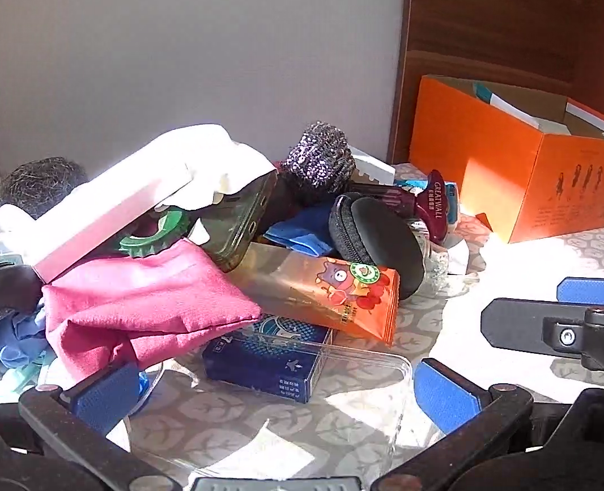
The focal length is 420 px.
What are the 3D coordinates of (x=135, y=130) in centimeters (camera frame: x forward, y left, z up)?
(39.5, 17.0, 12.0)

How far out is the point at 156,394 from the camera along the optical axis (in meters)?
0.17

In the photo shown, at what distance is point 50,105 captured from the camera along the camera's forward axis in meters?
0.35

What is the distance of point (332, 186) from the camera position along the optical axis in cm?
25.9

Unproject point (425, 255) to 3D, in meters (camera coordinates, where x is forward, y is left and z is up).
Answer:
(0.261, -0.080, -0.006)

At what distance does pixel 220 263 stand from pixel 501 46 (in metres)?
0.49

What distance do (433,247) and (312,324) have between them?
0.387 ft

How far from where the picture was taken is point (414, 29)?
41.6 cm

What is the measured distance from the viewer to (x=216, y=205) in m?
0.20

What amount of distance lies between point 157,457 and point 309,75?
15.45 inches

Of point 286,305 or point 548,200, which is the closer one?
point 286,305

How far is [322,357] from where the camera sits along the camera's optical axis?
7.50 inches

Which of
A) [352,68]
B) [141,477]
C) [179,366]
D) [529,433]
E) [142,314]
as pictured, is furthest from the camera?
[352,68]

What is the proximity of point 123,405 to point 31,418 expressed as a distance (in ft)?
0.14

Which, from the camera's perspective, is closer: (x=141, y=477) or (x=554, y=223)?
(x=141, y=477)

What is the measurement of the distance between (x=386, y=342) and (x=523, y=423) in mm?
108

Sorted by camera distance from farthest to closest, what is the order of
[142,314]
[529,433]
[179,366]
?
[179,366] → [142,314] → [529,433]

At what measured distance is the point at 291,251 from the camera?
208 millimetres

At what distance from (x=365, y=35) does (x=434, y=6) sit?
0.305 feet

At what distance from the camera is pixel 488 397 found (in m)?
0.10

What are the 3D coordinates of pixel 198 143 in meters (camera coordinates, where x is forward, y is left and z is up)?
(0.227, 0.058, 0.058)

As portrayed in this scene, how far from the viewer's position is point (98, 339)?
0.15 meters

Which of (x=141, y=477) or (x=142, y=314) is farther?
(x=142, y=314)
